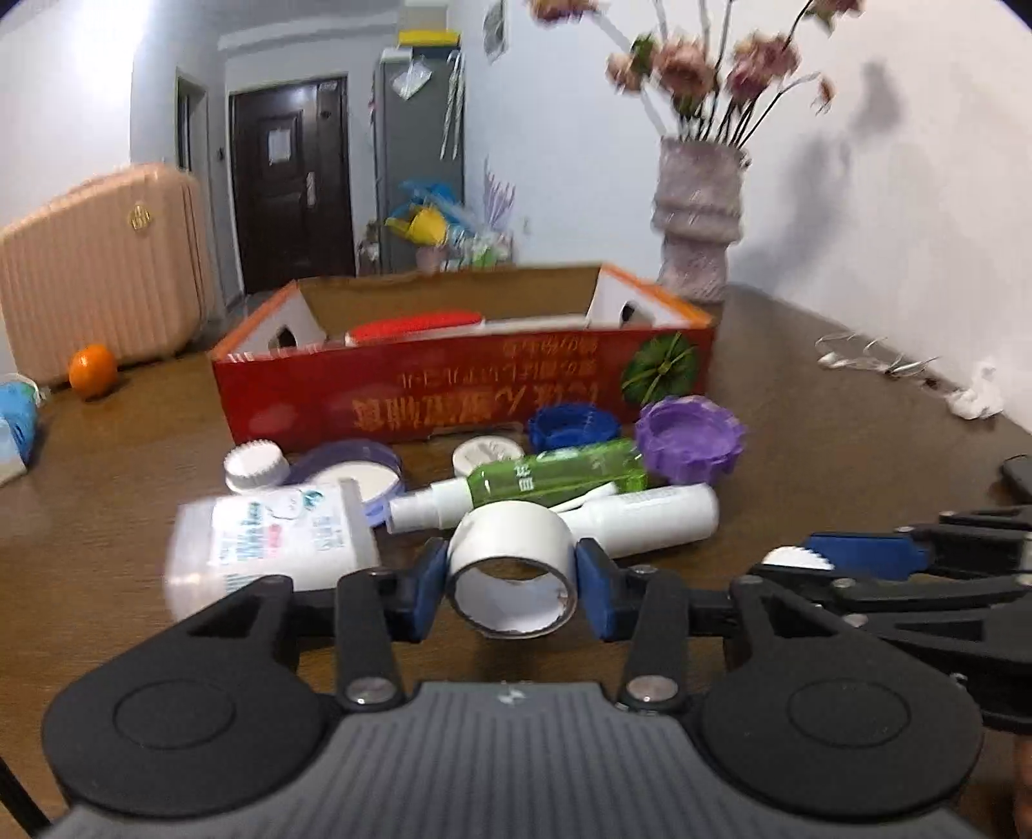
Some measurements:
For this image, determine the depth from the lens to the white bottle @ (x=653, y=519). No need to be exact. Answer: 21 centimeters
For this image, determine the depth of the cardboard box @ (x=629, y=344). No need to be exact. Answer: 30 centimeters
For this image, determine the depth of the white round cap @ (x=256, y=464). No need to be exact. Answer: 26 centimeters
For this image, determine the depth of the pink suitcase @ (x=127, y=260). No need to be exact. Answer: 40 centimeters
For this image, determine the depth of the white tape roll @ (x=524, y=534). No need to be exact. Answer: 14 centimeters
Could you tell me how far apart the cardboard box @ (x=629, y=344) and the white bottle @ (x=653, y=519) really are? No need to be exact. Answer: 13 centimeters
